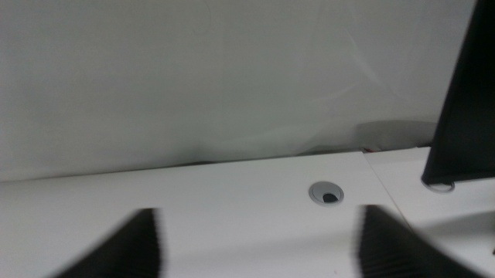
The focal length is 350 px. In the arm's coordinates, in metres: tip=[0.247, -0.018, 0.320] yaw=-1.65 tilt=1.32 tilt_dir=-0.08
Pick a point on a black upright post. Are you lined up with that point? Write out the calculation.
Black upright post: pixel (462, 100)
Going straight down, the gripper lands: below the image
Offset right in the image ≈ 0.241 m
Offset up in the image ≈ 0.283 m
Image right, in the arm's axes = (cos(yaw), sin(yaw)) = (cos(-1.65), sin(-1.65)) = (-0.079, -0.997)
Image up, in the arm's axes = (-sin(yaw), cos(yaw)) = (0.997, -0.079)
Move = offset right · image right + offset up · image up = 0.241 · (-0.079, -0.997) + 0.283 · (0.997, -0.079) = (0.263, -0.263) m
Goal = tip + move = (0.247, -0.018) + (0.263, -0.263) = (0.510, -0.281) m
Length of the move = √(0.263² + (-0.263)²) = 0.372 m
Lined up (within 0.02 m)? 0.372 ≥ 0.02, so no
